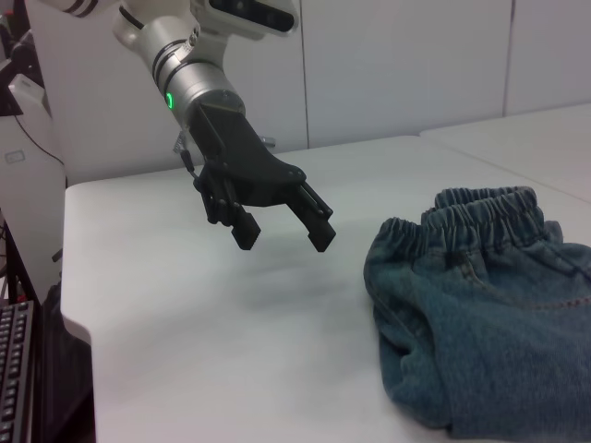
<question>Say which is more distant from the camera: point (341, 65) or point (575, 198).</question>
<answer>point (341, 65)</answer>
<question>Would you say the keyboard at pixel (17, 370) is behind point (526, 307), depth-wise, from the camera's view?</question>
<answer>Yes</answer>
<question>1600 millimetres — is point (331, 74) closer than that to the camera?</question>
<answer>Yes</answer>
